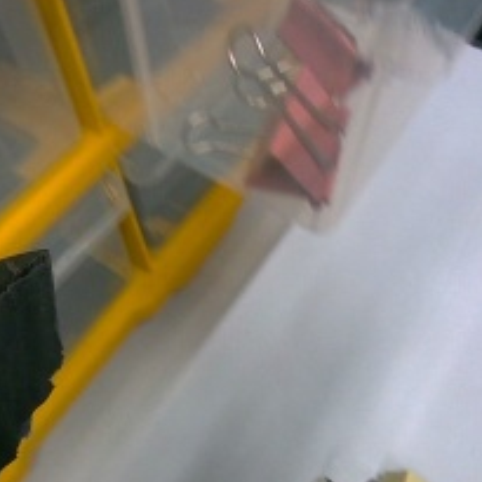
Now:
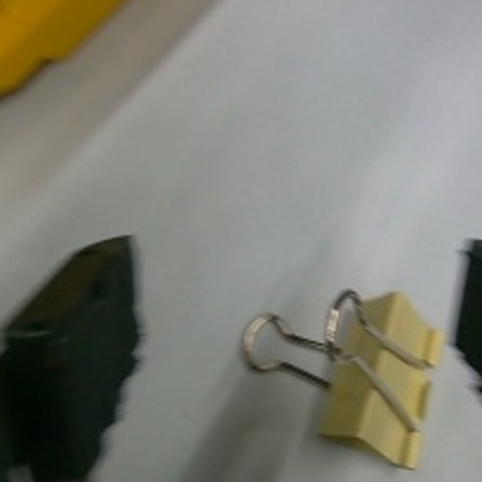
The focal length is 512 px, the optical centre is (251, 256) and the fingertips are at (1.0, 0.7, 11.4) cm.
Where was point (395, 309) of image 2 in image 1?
out of view
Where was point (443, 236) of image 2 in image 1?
[447, 419]
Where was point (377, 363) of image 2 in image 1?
out of view
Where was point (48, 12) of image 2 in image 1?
[176, 268]
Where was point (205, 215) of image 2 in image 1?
[279, 403]
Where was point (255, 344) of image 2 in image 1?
out of view
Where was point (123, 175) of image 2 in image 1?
[223, 373]
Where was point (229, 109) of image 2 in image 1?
[292, 321]
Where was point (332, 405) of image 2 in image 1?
out of view
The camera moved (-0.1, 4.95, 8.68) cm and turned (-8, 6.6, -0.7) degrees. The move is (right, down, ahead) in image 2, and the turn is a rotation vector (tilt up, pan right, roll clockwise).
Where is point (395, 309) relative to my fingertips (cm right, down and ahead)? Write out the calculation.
In image 1: out of view, so can't triangulate
Depth by eye ≈ 13.8 cm
Right of the camera = (x - centre x) * depth / focal length = (395 - 251) * 13.8 / 512 = 3.9 cm
Down from the camera = (y - centre y) * depth / focal length = (309 - 256) * 13.8 / 512 = 1.4 cm
Offset = (right, down, depth) - fingertips = (3.9, 1.4, 13.8) - (1.0, 0.7, 11.4) = (2.9, 0.7, 2.4) cm
Between the fingers? no
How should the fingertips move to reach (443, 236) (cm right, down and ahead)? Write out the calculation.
In image 1: (447, 419)
Lens distortion: small
Corrected for the turn = (447, 419) rotated by (8, -6.6, 0.7) degrees = (375, 341)
Disparity in y = 341 - 236 = 105 px
Pixels from centre = 341 - 256 = 85 px
Depth = (focal length * move down - pixels from centre * move ahead) / disparity = (512 * 4.95 - 85 * 8.68) / 105 = (2534.4 - 737.8) / 105 = 1796.6 / 105 = 17.1 cm
Right of the camera = (x - centre x) * depth / focal length = (443 - 251) * 17.1 / 512 = 6.4 cm
Down from the camera = (y - centre y) * depth / focal length = (236 - 256) * 17.1 / 512 = -0.7 cm
Offset = (right, down, depth) - fingertips = (6.4, -0.7, 17.1) - (1.0, 0.7, 11.4) = (5.4, -1.4, 5.7) cm
Between the fingers? no
